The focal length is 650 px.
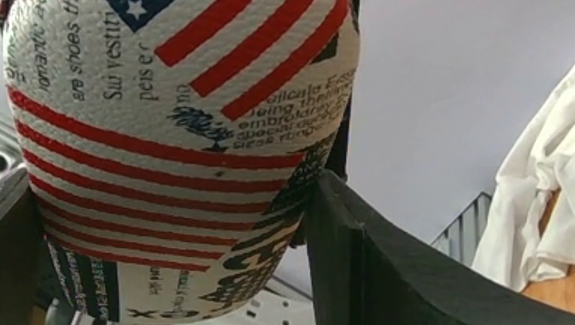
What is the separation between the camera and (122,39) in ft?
0.313

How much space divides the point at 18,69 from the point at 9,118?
910mm

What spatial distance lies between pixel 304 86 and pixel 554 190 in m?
0.611

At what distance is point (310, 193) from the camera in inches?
5.25

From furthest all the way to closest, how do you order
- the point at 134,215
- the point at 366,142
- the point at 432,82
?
the point at 366,142
the point at 432,82
the point at 134,215

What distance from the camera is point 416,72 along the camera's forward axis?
753 mm

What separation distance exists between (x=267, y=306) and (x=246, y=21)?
488 mm

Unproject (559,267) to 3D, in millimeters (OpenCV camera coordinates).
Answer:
(228, 87, 594)

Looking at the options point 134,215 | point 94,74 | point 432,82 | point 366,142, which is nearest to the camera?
point 94,74

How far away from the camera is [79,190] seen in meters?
0.117

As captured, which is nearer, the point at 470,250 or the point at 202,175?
the point at 202,175

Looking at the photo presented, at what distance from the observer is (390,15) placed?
0.719 metres

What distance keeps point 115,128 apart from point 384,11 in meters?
0.646

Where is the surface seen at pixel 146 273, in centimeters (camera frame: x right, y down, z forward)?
(-3.0, 2.3, 13.5)

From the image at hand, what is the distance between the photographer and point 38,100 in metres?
0.104

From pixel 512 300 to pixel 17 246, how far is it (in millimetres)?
79

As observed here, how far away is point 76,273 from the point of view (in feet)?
0.447

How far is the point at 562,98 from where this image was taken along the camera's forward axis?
674 millimetres

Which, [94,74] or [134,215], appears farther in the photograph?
[134,215]

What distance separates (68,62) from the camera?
0.322 ft

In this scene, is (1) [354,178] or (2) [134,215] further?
(1) [354,178]

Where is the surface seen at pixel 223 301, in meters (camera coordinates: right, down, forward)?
(-0.015, 0.031, 0.146)

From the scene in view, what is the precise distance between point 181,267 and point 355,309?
4.9 cm
